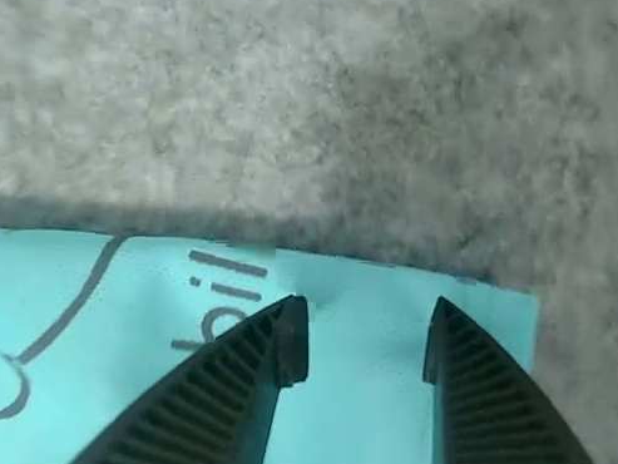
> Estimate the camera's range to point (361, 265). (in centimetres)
13.5 centimetres
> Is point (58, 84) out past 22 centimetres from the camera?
Nope
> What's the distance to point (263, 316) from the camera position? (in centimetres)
12.2 centimetres
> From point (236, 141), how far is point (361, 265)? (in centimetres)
4.3 centimetres
